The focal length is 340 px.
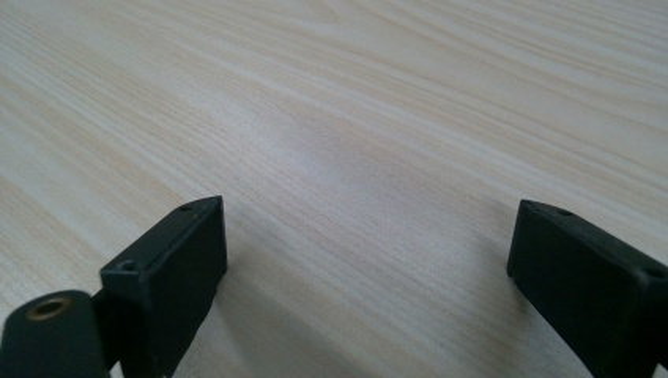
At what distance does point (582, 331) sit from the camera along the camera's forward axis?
0.067m

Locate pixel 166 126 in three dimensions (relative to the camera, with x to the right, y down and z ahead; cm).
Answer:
(-6.3, -2.3, 12.8)

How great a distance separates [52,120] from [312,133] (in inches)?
3.92

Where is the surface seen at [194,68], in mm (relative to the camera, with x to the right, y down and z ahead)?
(-58, -50, 142)

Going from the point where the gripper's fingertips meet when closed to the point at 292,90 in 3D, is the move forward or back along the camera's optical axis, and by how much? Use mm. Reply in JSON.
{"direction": "forward", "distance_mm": 24}

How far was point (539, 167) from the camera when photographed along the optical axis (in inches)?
4.75

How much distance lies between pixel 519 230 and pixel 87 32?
190mm

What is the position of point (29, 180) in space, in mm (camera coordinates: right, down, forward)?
(-105, -3, 117)

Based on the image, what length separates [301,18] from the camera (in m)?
0.157

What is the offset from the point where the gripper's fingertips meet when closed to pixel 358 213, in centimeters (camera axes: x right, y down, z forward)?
(-0.1, 0.2, 0.0)

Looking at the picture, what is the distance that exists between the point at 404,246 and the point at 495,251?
2.9 cm

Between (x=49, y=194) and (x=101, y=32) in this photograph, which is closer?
(x=49, y=194)

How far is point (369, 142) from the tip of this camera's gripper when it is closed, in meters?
0.027

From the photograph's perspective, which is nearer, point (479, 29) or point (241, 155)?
point (241, 155)

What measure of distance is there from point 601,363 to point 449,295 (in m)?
0.040

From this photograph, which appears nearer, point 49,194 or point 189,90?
point 49,194

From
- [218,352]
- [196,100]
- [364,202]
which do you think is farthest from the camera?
[196,100]

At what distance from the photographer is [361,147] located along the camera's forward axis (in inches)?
4.89

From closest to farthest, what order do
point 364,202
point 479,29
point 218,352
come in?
point 218,352, point 364,202, point 479,29

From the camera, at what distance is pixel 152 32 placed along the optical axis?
0.153 m

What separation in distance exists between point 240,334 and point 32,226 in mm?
78

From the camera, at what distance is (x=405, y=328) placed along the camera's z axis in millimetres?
96

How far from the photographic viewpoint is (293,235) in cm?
10.9

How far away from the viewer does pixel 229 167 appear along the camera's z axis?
120mm

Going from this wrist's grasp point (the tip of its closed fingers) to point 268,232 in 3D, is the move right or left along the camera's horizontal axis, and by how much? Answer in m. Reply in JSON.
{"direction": "left", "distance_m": 0.029}

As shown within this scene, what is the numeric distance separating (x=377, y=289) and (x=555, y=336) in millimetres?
51

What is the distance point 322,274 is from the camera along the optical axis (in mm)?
103
